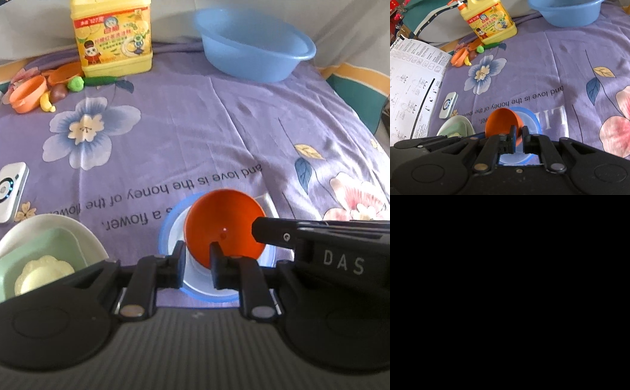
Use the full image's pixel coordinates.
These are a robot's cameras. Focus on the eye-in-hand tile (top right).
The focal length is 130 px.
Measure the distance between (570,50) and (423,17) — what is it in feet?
2.500

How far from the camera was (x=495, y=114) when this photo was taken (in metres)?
0.175

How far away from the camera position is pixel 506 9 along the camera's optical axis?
0.460 meters

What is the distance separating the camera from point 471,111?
1.138 ft

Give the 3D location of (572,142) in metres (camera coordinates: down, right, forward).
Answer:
(0.031, 0.042, 0.077)

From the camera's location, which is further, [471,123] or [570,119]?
[471,123]

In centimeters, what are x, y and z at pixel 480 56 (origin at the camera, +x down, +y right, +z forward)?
(-16.3, -11.9, 49.0)

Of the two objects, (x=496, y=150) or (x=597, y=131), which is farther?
(x=597, y=131)

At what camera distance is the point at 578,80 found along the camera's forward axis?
232 mm

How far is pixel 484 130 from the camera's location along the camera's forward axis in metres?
0.292

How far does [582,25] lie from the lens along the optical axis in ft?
0.983

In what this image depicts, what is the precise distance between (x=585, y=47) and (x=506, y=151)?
12.14 inches

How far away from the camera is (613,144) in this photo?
146 mm

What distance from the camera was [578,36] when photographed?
0.968 feet

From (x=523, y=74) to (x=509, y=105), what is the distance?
0.088 m

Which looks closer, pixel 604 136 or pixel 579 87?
pixel 604 136

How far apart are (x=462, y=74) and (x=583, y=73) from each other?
0.427 meters
